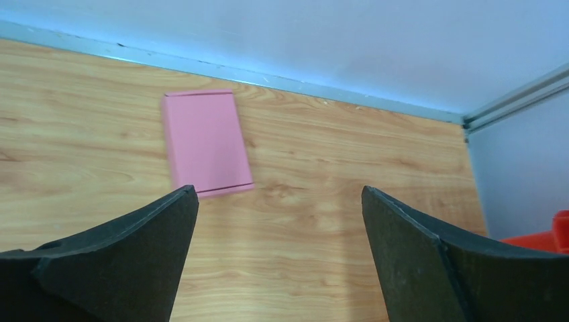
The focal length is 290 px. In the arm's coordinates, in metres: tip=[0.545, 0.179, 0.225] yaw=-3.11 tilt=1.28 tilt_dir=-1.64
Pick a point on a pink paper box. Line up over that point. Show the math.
Pink paper box: at (202, 129)
Spot straight below the gripper: (222, 238)
Error right in the image ≈ -0.035 m
Error up in the image ≈ 0.119 m
Image right, in the arm's axes = (cos(yaw), sin(yaw)) = (cos(-3.11), sin(-3.11)) = (-1.000, -0.032)
Image up, in the arm's axes = (-sin(yaw), cos(yaw)) = (0.032, -1.000)
Move = error right * image right + error up * image up = -0.035 * (-1.000, -0.032) + 0.119 * (0.032, -1.000) = (0.039, -0.118) m
Goal = tip + move = (0.545, 0.179) + (0.039, -0.118) = (0.584, 0.061) m
Distance to move = sqrt(0.039^2 + (-0.118)^2) = 0.124 m
Lined up before the move (within 0.02 m)? 0.124 >= 0.02, so no
